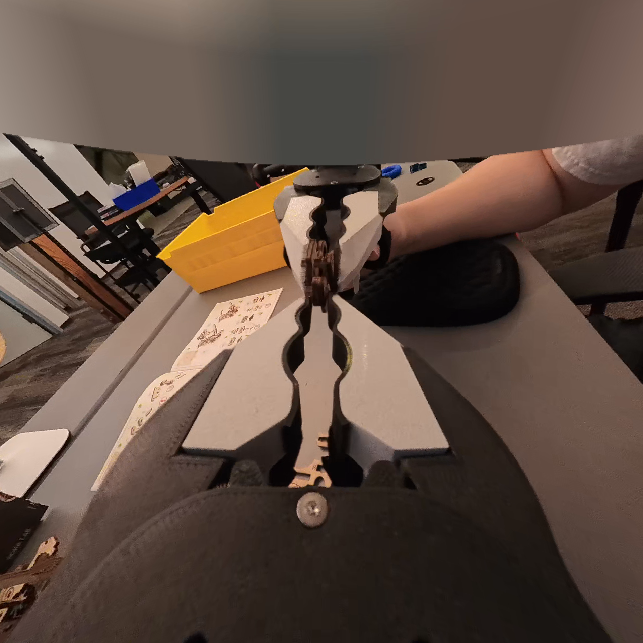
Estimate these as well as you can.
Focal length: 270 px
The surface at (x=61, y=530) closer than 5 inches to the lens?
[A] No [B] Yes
[A]
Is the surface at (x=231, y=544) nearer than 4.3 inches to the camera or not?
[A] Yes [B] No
[A]
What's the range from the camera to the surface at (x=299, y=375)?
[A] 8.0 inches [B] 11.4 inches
[B]
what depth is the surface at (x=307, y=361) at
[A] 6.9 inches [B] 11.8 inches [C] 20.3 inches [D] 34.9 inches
[B]
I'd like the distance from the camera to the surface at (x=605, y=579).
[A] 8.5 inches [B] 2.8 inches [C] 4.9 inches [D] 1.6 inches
[C]
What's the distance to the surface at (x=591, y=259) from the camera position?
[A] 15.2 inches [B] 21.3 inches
[A]
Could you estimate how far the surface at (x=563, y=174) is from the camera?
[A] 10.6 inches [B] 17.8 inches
[A]
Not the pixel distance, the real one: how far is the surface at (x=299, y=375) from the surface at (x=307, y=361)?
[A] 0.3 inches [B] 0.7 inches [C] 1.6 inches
[B]
